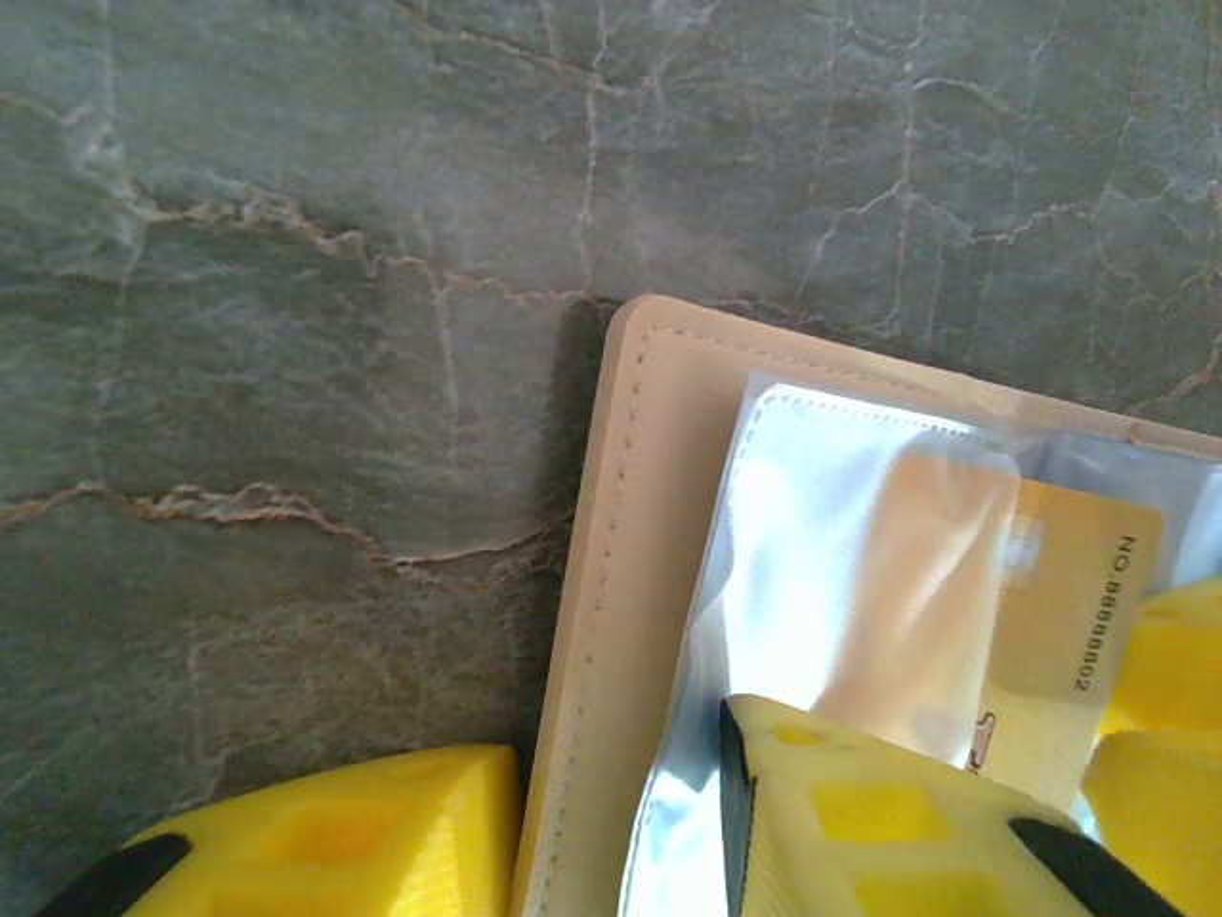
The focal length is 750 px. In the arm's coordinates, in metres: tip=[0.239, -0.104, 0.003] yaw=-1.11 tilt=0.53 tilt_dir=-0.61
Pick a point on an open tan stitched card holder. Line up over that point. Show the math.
Open tan stitched card holder: pixel (640, 497)
Where the gripper would land: (611, 738)
Offset right in the picture ≈ 0.002 m
Offset up in the picture ≈ 0.031 m
Picture right, in the arm's axes = (cos(yaw), sin(yaw)) = (cos(-1.11), sin(-1.11)) = (0.445, -0.896)
Picture up, in the arm's axes = (-sin(yaw), cos(yaw)) = (0.896, 0.445)
Move = offset right × picture right + offset up × picture up = 0.002 × (0.445, -0.896) + 0.031 × (0.896, 0.445) = (0.029, 0.012) m
Target = tip + move = (0.239, -0.104) + (0.029, 0.012) = (0.268, -0.092) m
Distance to move = √(0.029² + 0.012²) = 0.031 m
Lined up before the move (within 0.02 m)? 0.031 ≥ 0.02, so no
